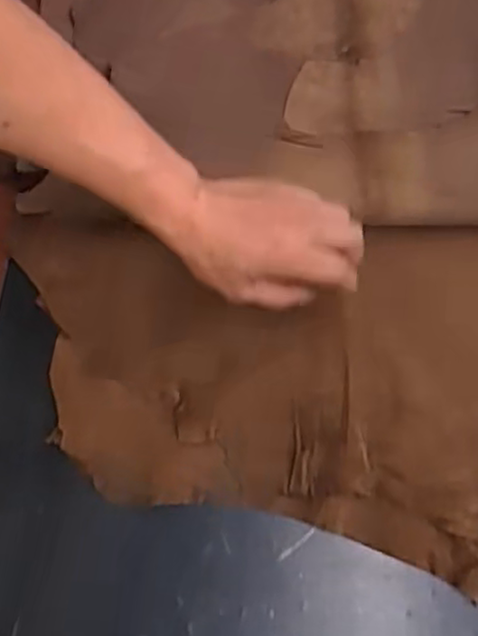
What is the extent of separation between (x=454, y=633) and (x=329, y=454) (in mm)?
142

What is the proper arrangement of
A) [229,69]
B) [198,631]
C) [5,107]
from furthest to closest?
[229,69]
[198,631]
[5,107]

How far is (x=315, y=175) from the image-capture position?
1.834 ft

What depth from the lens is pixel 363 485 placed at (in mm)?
527

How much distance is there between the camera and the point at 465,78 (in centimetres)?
56.7

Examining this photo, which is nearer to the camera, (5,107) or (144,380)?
(5,107)

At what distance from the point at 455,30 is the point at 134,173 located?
352 mm

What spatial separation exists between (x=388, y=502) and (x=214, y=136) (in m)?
0.317

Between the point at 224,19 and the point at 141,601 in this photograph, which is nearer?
the point at 141,601

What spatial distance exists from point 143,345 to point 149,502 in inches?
4.49

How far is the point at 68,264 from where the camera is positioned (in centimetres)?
56.7

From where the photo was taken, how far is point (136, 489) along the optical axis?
1.769ft

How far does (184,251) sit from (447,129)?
27.3 cm

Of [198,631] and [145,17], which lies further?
[145,17]

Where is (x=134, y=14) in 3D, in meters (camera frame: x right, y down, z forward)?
(-0.098, -0.280, 0.589)

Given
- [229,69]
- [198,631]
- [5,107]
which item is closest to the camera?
[5,107]

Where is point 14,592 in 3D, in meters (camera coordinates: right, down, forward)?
(-0.159, 0.188, 0.537)

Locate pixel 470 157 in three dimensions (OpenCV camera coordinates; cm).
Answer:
(20.0, -13.9, 56.1)

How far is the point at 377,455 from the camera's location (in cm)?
53.0

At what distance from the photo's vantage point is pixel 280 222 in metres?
0.457

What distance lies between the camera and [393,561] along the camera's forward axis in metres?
0.523

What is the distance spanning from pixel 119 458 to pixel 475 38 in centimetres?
46.7

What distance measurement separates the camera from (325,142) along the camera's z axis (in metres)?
0.570
